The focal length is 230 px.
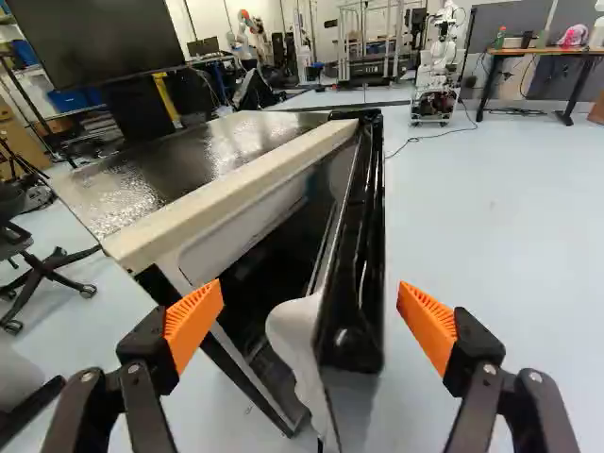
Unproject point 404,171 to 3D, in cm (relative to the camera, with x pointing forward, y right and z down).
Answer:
(203.4, 83.5, -58.6)

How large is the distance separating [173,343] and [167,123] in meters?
3.843

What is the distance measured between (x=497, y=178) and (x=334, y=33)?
8.367 metres

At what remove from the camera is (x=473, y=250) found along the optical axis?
119.4 centimetres

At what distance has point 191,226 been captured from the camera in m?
0.222

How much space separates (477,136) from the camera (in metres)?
2.490

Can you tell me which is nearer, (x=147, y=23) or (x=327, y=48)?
(x=147, y=23)

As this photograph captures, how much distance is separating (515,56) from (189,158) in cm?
407.6

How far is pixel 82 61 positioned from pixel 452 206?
3.472 meters

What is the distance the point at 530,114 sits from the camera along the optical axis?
9.363 feet

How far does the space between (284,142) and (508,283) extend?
4.014ft

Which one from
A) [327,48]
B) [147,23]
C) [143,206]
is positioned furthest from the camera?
[327,48]

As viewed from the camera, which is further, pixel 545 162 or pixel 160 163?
pixel 545 162

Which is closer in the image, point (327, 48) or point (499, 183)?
point (499, 183)

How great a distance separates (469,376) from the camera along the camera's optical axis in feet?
0.343

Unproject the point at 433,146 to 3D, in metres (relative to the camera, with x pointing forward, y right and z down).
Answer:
(2.401, 1.302, -0.957)

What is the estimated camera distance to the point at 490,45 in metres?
2.582

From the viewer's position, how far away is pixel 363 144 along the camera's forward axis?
0.382 meters

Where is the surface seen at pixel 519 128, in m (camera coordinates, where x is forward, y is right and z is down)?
(2.520, 2.374, -1.229)

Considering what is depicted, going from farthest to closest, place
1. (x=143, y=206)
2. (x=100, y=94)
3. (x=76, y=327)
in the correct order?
(x=100, y=94) > (x=76, y=327) > (x=143, y=206)

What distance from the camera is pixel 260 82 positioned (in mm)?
4681

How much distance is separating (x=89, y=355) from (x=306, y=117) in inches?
50.08

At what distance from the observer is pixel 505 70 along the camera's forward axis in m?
2.790
